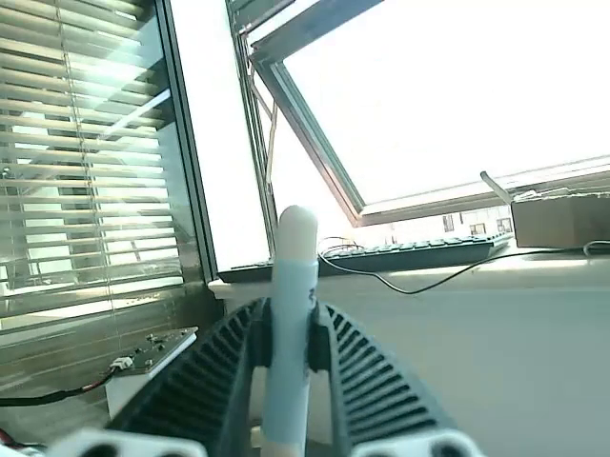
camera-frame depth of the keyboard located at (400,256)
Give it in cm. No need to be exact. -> 52 centimetres
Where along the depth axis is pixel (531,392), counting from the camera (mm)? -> 463 millimetres
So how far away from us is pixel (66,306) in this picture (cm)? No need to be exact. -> 69 centimetres
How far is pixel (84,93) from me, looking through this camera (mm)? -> 763 millimetres
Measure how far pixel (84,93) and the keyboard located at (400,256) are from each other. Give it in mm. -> 629 millimetres
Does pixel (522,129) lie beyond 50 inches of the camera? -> no
